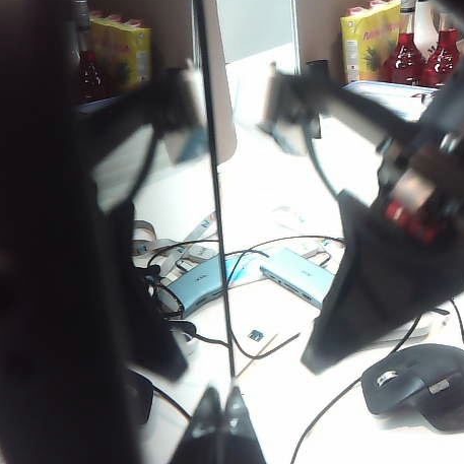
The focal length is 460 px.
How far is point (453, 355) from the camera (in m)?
0.437
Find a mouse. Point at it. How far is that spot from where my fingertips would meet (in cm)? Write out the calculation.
Where the fingertips would meet: pixel (205, 406), depth: about 9.5 cm
Mouse: pixel (439, 380), depth: about 40.8 cm
Ahead = object depth - fingertip depth = 40.8 - 9.5 = 31.3 cm
Right of the fingertips: about 17.5 cm
Down from the fingertips: about 10.2 cm
Straight-line distance = sqrt(ahead^2 + right^2 + down^2) = sqrt(31.3^2 + 17.5^2 + 10.2^2) = 37.3 cm
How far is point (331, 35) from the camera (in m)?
1.027
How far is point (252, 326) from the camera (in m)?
0.546
